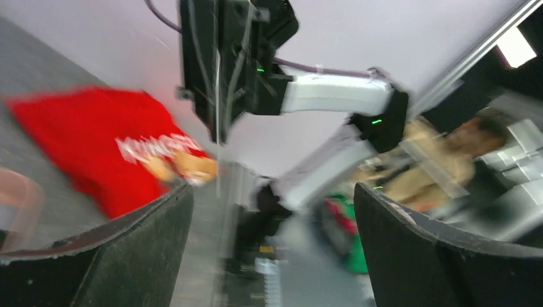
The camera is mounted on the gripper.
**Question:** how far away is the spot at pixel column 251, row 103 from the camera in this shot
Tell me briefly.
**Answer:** The range from the camera to the spot at pixel column 251, row 103 is 10.9 in.

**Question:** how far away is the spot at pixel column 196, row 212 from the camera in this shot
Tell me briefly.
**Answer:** The range from the camera to the spot at pixel column 196, row 212 is 22.9 in.

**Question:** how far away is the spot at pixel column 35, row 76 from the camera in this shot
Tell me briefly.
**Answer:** The range from the camera to the spot at pixel column 35, row 76 is 21.3 in.

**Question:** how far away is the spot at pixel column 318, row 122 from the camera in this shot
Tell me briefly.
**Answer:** The range from the camera to the spot at pixel column 318, row 122 is 32.7 in.

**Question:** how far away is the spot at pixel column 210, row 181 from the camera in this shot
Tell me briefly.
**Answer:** The range from the camera to the spot at pixel column 210, row 181 is 27.5 in.

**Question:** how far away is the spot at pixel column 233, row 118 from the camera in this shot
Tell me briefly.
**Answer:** The range from the camera to the spot at pixel column 233, row 118 is 9.8 in.

